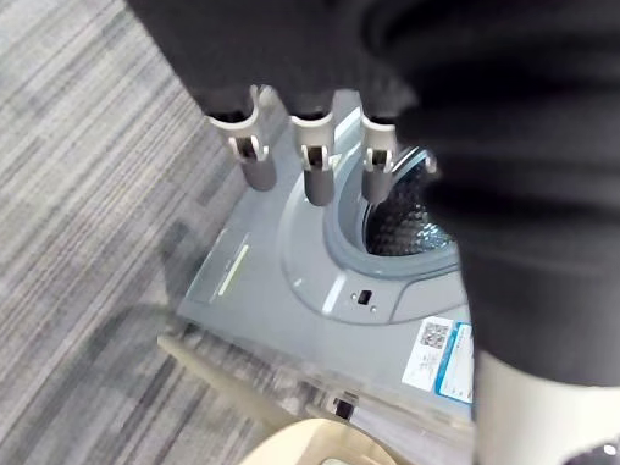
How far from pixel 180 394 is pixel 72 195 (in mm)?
391

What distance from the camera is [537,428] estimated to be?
0.174 ft

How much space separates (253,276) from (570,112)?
1.820ft

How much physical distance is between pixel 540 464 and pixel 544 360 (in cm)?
2.2

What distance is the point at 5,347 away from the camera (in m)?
0.567

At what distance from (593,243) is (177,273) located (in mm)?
735

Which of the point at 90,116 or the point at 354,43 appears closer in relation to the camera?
the point at 354,43

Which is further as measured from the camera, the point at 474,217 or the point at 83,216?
the point at 83,216

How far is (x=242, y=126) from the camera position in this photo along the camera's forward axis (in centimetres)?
13.2

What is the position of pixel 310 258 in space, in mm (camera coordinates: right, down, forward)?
(2, 35, 513)

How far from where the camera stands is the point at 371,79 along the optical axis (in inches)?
2.52

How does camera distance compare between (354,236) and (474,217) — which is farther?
(354,236)

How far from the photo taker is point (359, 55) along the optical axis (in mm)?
61

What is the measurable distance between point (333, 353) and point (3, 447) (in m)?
0.530

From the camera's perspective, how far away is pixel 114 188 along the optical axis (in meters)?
0.657

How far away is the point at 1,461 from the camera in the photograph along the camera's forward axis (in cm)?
55.6

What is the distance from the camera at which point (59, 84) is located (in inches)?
24.07

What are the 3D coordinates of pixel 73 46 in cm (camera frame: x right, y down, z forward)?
(-35.0, -27.6, 62.3)

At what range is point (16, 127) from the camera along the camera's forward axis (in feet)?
1.906

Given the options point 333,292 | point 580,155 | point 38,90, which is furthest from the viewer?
point 38,90

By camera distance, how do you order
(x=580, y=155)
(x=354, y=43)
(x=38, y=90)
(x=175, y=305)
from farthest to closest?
(x=175, y=305) → (x=38, y=90) → (x=354, y=43) → (x=580, y=155)

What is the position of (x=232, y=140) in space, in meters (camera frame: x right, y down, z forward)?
(-0.027, -0.033, 0.140)

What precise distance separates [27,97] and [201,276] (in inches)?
13.89
